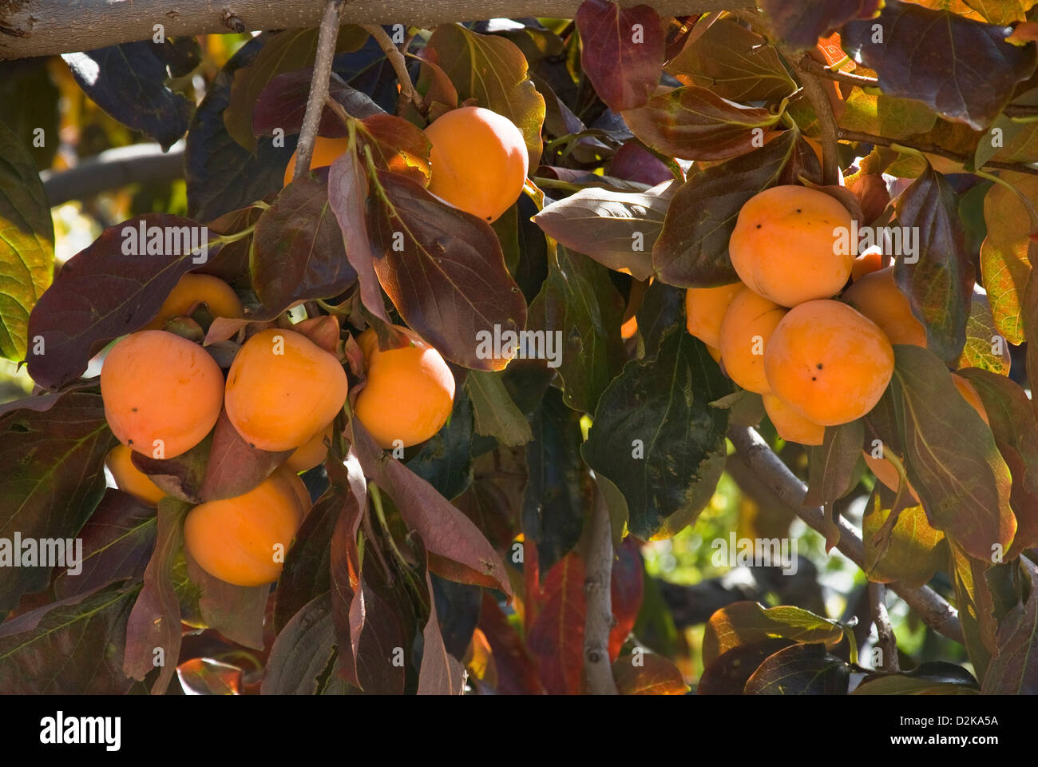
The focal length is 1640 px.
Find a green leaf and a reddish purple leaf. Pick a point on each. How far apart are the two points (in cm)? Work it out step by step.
Green leaf: pixel (950, 455), depth ≈ 84.6 cm
Reddish purple leaf: pixel (442, 270), depth ≈ 85.1 cm
Gap in the image plane ≈ 27.9 cm
Depth gap = 85.1 - 84.6 = 0.5 cm
Distance = √(gap in the image plane² + depth gap²) = √(27.9² + 0.5²) = 27.9 cm
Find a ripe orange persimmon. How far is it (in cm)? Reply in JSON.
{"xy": [829, 362], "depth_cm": 82.2}
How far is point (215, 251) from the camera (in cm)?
86.2
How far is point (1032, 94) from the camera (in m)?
0.871
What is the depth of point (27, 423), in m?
0.886
